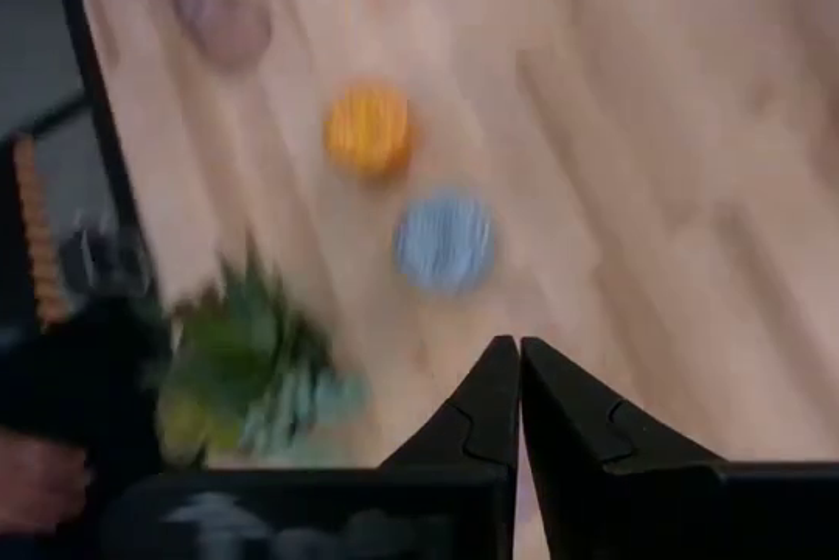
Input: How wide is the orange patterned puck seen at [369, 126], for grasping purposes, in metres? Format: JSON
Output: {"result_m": 0.058}
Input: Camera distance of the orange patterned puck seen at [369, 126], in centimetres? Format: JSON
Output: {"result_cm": 32.4}
